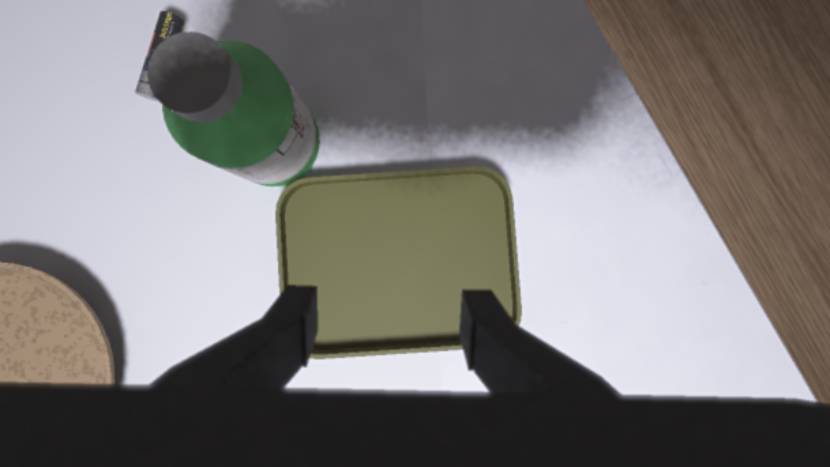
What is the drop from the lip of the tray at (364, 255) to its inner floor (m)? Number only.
0.012
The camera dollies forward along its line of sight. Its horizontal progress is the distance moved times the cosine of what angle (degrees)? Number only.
88
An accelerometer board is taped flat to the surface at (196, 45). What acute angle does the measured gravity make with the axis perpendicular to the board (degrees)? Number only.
0
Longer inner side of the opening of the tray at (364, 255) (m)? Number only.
0.128
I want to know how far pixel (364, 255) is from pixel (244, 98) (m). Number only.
0.123
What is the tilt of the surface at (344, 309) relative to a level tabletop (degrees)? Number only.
0
